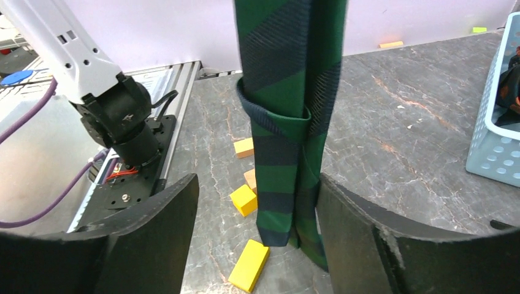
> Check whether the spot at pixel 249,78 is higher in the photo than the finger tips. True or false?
True
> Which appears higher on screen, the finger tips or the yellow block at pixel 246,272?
The finger tips
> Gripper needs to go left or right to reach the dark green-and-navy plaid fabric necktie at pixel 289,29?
Right
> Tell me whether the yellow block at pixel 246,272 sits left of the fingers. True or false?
True
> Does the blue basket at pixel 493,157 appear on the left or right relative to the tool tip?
Right
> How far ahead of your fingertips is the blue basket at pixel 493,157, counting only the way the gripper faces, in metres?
Roughly 0.097 metres
